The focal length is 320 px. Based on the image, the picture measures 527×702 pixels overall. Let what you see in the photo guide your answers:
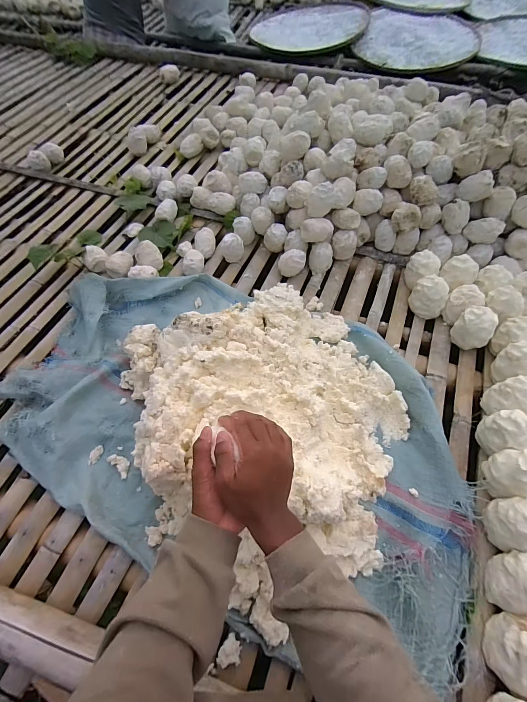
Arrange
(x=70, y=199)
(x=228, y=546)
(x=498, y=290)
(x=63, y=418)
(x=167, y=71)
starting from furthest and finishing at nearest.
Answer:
(x=167, y=71) > (x=70, y=199) > (x=498, y=290) > (x=63, y=418) > (x=228, y=546)

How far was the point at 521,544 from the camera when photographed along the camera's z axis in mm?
524

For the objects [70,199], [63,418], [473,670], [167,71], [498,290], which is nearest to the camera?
[473,670]

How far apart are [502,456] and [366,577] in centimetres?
33.1

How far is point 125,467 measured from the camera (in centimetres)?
66.1

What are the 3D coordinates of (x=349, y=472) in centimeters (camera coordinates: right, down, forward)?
(16.1, 22.8, 60.3)

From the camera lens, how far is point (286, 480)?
409mm

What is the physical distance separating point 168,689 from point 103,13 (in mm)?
2583

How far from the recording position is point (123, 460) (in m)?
0.666

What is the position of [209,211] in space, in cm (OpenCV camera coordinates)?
(-17.8, -45.7, 105.1)

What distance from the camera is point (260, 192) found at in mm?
1007

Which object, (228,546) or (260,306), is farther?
(260,306)

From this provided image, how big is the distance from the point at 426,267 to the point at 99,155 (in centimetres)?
125.4

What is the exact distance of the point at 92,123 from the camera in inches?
52.81

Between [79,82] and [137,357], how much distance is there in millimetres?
1632

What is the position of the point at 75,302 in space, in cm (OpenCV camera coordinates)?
(-47.3, -12.3, 81.1)

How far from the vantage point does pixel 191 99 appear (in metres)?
1.458

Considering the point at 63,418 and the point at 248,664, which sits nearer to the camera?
the point at 248,664

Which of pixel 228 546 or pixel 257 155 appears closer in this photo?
pixel 228 546

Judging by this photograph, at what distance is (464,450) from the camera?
0.684 meters

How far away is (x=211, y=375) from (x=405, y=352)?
1.617 feet

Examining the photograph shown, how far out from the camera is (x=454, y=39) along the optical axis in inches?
70.45

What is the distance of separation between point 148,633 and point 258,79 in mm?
1972
